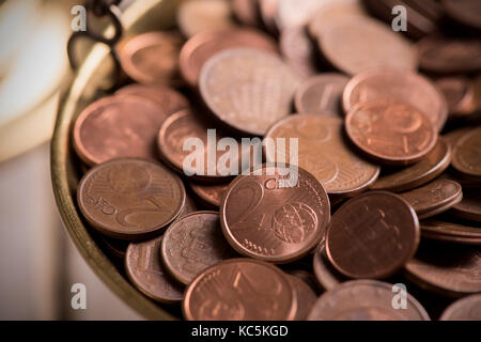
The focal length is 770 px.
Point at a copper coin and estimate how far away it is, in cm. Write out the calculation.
Pixel: (365, 304)
Edge pixels: (315, 302), (423, 308)
Size in the image = √((423 − 315)² + (308 − 302)²) = 108 px
Actual size ≈ 1.8 cm
Distance from the camera = focal length × actual size ÷ size in the image = 770 × 1.8 ÷ 108 = 12.8 cm
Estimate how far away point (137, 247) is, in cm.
14.3
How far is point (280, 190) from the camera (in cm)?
14.4
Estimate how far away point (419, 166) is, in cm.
15.3
